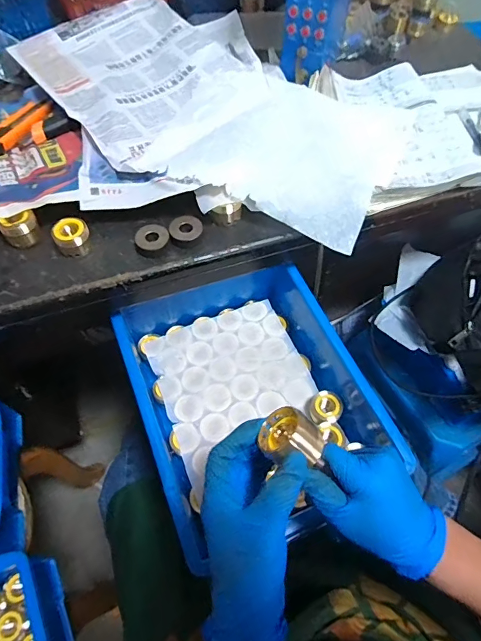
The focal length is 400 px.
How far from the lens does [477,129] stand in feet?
1.920

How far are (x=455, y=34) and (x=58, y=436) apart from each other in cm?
116.5

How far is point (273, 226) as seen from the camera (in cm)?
50.8

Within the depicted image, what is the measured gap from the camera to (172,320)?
622mm

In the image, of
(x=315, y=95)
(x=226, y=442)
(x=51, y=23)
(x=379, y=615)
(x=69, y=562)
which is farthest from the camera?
(x=69, y=562)

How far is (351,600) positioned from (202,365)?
1.087ft

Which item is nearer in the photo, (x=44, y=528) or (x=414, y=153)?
(x=414, y=153)

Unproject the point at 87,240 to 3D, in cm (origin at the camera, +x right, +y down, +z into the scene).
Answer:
(-18.4, -9.7, 48.4)

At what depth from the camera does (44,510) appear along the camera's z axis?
1035mm

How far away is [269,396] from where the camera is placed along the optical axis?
565 mm

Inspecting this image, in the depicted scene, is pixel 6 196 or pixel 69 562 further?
pixel 69 562

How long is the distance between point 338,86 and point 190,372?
19.59 inches

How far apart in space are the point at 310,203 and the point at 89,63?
0.396 metres

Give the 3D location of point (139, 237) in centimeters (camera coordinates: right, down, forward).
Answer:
(-12.0, -9.9, 47.9)

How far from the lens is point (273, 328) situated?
2.022 feet

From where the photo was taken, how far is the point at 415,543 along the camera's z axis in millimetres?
297

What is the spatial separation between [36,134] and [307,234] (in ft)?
1.257

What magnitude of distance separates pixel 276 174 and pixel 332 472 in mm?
349

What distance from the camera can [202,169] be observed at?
48.0 centimetres

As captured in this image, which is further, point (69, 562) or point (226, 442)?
point (69, 562)

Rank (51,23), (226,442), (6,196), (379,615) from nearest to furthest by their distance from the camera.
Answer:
(226,442) < (379,615) < (6,196) < (51,23)

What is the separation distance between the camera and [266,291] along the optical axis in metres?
0.643

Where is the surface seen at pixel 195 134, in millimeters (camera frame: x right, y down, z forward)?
(-56, -235, 507)
